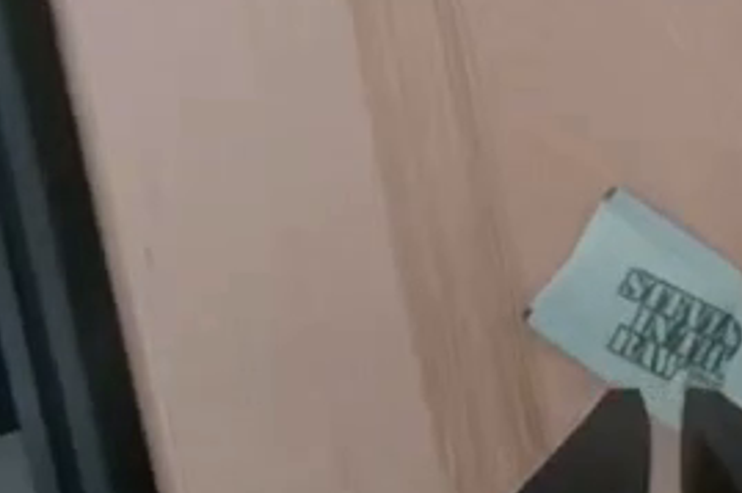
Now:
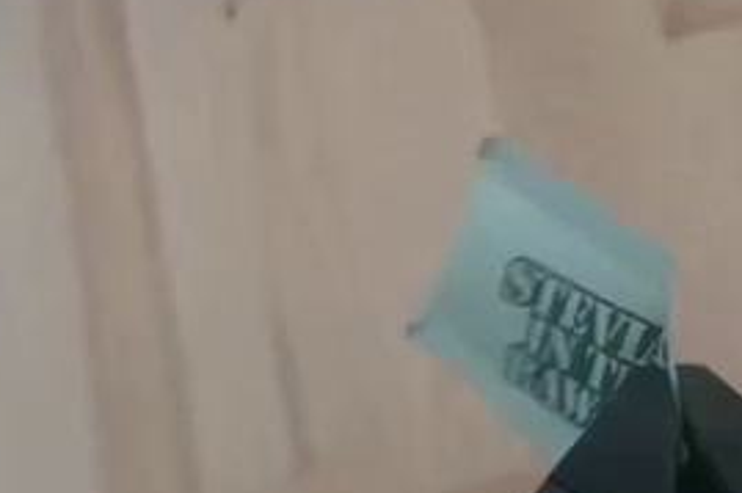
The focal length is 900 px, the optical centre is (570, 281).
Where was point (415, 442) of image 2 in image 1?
out of view
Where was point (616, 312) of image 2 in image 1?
moved
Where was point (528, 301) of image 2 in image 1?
moved
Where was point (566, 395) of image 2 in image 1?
moved
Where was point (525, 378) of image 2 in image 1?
moved
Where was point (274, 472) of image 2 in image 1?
out of view
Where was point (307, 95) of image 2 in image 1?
out of view
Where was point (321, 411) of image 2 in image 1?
out of view
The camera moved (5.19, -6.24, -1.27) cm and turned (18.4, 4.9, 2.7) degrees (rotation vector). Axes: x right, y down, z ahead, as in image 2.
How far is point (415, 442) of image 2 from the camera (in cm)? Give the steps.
In image 1: out of view, so can't triangulate
Depth ≈ 22.4 cm
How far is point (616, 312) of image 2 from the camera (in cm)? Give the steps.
In image 1: it moved, so can't triangulate
Depth ≈ 11.0 cm
